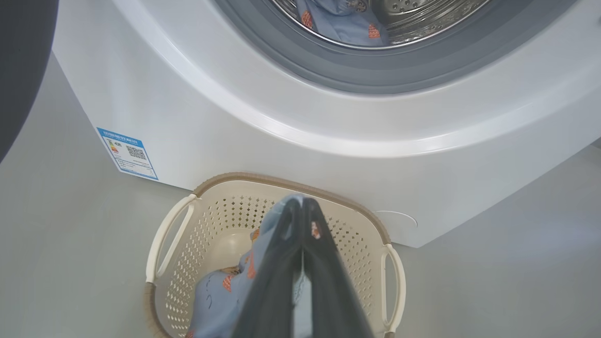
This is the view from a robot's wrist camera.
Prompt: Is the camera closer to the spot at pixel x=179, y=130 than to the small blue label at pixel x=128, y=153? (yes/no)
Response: yes

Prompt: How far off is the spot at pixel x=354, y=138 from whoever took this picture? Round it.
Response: about 31 cm

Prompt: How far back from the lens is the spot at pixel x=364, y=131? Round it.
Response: about 30 cm

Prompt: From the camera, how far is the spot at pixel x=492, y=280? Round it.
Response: about 51 cm

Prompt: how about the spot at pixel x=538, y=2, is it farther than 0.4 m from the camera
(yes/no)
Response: no

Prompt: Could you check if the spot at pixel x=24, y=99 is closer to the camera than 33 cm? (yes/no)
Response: yes

